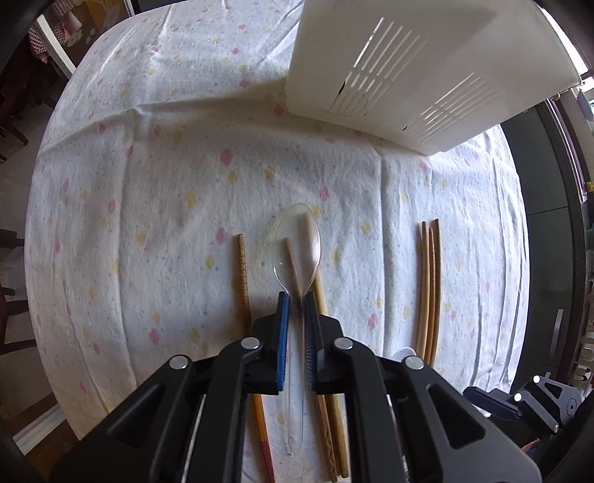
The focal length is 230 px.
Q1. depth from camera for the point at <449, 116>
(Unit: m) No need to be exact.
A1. 0.10 m.

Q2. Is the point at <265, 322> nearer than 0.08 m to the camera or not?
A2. No.

